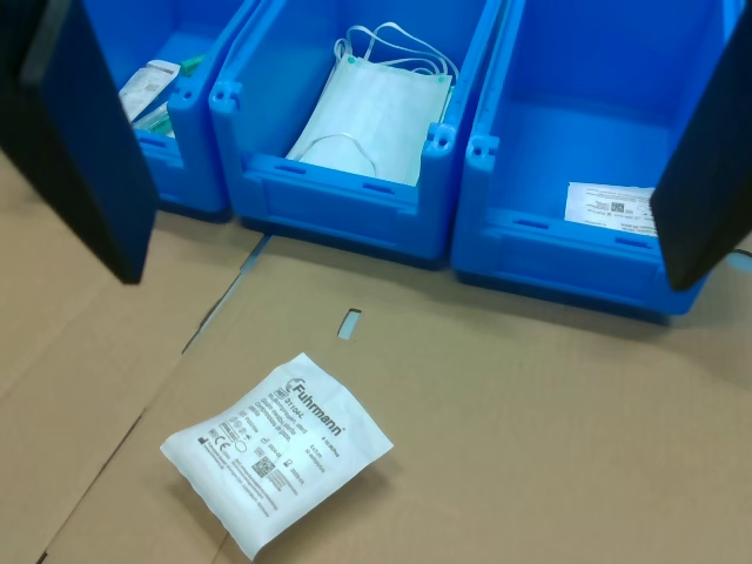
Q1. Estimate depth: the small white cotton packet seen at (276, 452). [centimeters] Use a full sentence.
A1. From where the picture was taken, the small white cotton packet seen at (276, 452) is about 34.3 cm away.

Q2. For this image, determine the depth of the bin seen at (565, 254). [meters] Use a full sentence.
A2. Measured from the camera, the bin seen at (565, 254) is 0.434 m away.

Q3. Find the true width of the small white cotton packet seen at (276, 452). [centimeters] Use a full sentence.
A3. In reality, the small white cotton packet seen at (276, 452) is 8.6 cm wide.

